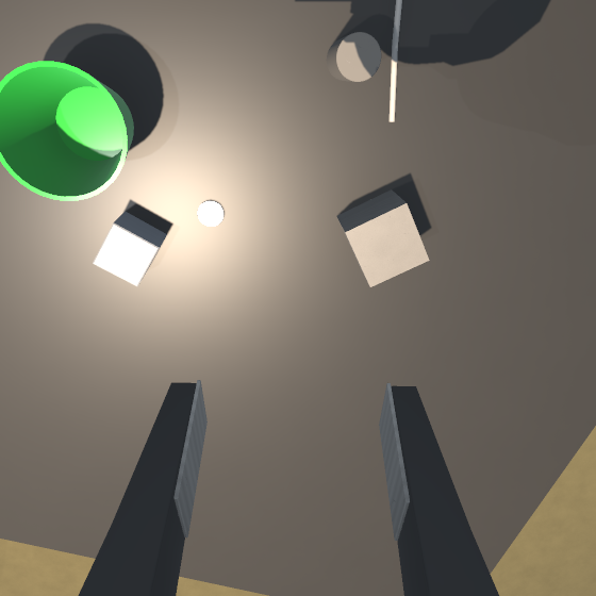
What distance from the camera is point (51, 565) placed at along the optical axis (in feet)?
5.03

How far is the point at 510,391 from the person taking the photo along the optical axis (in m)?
0.53

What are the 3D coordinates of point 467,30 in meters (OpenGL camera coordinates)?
(0.128, 0.202, -0.396)

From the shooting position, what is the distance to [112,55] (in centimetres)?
38.7

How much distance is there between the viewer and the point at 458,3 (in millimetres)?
388

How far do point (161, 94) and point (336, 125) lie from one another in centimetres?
13.7

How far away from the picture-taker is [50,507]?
548 mm

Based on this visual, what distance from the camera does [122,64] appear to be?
0.39 metres

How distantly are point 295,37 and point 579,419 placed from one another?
0.46m

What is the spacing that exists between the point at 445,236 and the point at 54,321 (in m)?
0.35

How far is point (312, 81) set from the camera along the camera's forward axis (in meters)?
0.40

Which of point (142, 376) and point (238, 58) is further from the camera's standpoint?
point (142, 376)

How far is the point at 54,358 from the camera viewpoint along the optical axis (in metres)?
0.48

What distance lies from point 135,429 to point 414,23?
0.43 m

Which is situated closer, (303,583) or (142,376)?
(142,376)

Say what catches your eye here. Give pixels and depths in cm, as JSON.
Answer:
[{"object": "coin", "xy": [211, 213], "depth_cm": 43.6}, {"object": "cube", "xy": [129, 248], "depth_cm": 40.6}, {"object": "cup", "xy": [62, 131], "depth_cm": 40.2}, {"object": "cylinder", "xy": [354, 58], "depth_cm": 34.4}, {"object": "block", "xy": [383, 237], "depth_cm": 40.2}]

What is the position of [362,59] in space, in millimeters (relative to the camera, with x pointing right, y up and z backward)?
(42, 157, -345)

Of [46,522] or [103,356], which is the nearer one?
[103,356]
